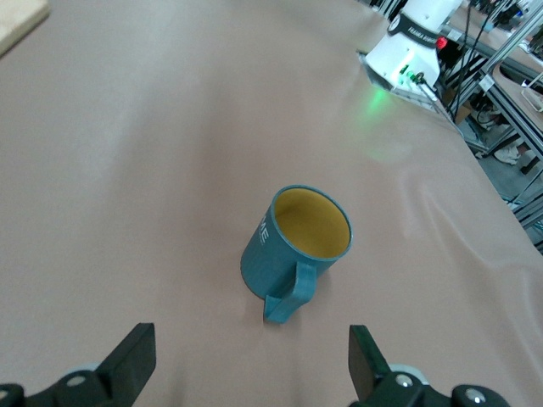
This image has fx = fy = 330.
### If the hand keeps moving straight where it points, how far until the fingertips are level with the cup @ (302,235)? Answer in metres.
~0.164 m

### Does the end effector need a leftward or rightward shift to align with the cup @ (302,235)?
Right

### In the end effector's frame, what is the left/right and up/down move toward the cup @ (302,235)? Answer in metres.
Right by 0.038 m, then up by 0.020 m

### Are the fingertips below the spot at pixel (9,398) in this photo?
No

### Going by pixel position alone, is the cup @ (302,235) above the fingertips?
Yes

